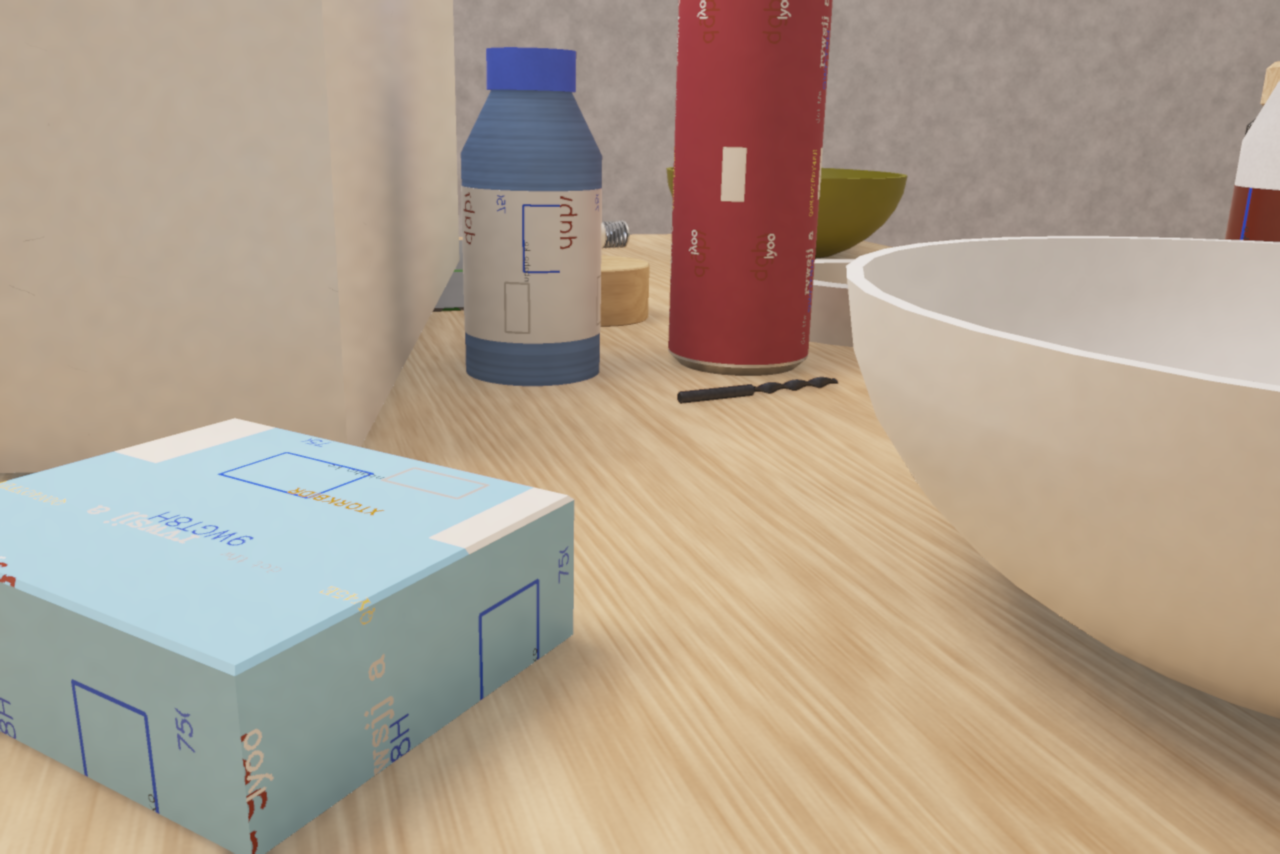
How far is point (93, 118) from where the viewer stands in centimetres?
24.0

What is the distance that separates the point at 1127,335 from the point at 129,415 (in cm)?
24.9

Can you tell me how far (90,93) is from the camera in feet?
0.781

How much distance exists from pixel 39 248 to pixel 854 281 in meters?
0.188

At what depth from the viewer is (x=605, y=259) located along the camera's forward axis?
1.614 ft

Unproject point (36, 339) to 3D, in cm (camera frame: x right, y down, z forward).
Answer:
(-14.4, -2.1, 25.2)

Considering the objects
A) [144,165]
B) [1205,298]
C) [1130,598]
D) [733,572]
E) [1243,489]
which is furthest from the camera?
[1205,298]

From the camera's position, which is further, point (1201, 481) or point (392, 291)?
point (392, 291)

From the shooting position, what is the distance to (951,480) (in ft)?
0.533

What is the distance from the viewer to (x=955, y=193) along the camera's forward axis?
11.168 ft

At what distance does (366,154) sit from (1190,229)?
369.1cm

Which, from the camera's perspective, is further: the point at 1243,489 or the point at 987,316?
the point at 987,316

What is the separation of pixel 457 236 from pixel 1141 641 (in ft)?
1.760

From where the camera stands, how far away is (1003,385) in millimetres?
141

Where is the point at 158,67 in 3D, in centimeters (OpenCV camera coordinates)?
(-10.8, -8.1, 23.8)

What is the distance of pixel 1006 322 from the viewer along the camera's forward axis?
10.15 inches

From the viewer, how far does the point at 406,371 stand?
379mm

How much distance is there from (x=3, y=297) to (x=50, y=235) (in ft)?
0.063

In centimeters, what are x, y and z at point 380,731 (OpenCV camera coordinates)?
(-3.6, 4.2, 14.7)

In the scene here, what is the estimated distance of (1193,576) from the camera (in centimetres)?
13.0

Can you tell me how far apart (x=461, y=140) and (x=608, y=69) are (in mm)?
514

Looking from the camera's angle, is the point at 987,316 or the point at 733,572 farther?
the point at 987,316

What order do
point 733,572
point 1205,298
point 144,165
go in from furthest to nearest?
point 1205,298 > point 144,165 > point 733,572
